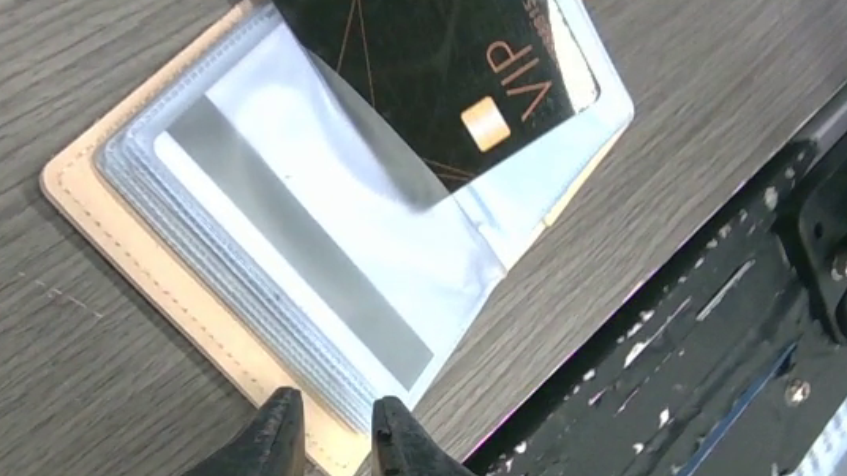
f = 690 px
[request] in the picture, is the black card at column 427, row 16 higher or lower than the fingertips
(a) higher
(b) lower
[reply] (a)
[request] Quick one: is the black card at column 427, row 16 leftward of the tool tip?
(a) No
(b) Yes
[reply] (a)
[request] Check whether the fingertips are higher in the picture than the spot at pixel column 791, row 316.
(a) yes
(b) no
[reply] (b)
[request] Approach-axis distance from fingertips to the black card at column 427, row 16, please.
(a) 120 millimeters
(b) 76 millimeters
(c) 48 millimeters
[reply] (b)
